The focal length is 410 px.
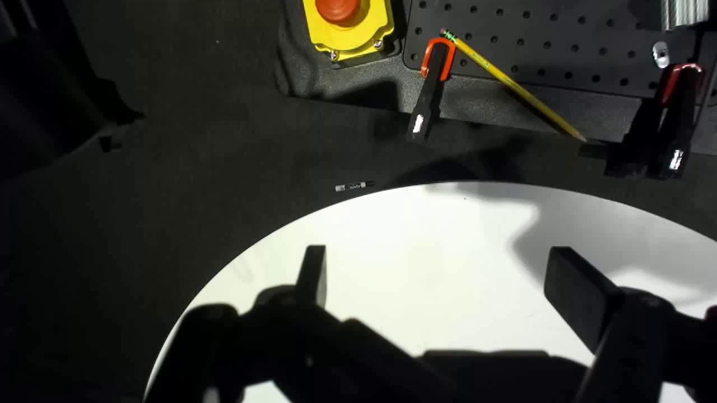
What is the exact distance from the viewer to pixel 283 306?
0.113 m

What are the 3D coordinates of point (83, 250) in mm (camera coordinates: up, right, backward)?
(-158, -939, -1393)

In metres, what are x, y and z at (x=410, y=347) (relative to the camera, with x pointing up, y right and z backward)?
(-0.180, 0.063, -0.514)

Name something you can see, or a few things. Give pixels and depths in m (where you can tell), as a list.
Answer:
- yellow pencil (515, 85): 0.414 m
- orange-black clamp (431, 73): 0.417 m
- red button (338, 8)
- marker (354, 186)

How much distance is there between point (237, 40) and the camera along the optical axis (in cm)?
114.0

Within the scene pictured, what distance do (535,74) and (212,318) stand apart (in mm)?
408

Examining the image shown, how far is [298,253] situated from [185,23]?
96.0 centimetres

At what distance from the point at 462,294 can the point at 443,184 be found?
13.3 centimetres

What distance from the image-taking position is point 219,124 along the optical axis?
1196 millimetres

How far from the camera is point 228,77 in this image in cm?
116.4

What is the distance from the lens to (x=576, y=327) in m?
0.139

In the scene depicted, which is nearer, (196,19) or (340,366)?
(340,366)

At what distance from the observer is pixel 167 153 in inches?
49.33

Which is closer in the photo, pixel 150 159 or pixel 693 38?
pixel 693 38

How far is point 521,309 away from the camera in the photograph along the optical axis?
476mm

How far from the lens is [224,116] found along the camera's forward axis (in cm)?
118.8

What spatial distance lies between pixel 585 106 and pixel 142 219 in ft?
4.279
